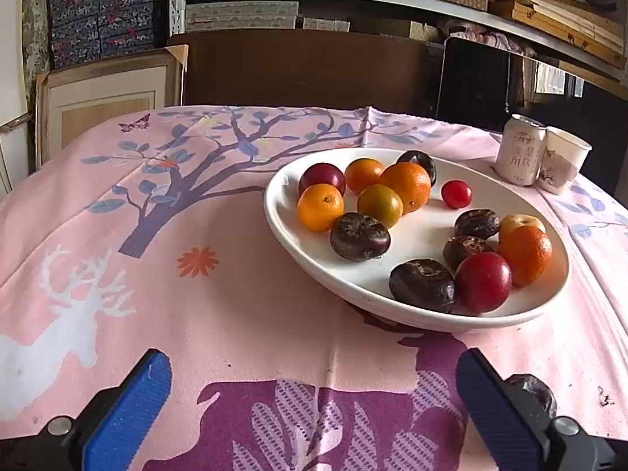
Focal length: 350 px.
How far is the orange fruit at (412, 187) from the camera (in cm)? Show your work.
True span ≈ 4.5 cm
Endpoints: (392, 164), (425, 203)
Span in pixels = √((425 − 392)² + (203 − 164)²) = 51 px
Depth = focal length × true span / span in pixels = 350 × 4.5 / 51 = 30.9 cm
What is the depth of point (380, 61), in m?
1.030
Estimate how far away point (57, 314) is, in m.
0.190
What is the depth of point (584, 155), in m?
0.362
